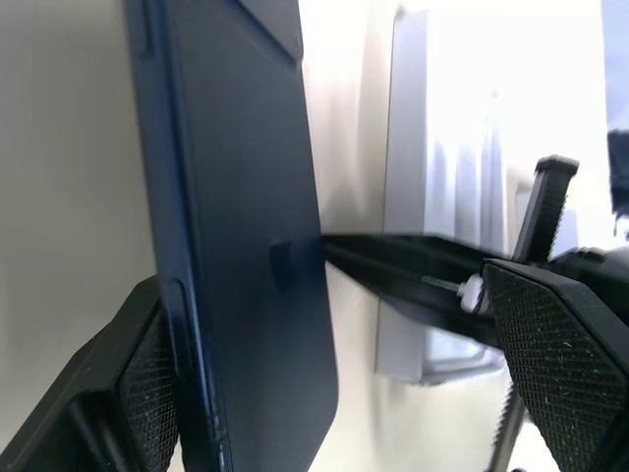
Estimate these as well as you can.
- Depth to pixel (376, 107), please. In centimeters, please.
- 18.4 cm
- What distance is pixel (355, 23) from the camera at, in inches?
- 6.8 in
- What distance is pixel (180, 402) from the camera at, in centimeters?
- 6.9 cm
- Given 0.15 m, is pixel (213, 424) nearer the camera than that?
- yes
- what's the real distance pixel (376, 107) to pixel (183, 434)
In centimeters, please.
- 16.0 cm
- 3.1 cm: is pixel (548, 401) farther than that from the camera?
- yes
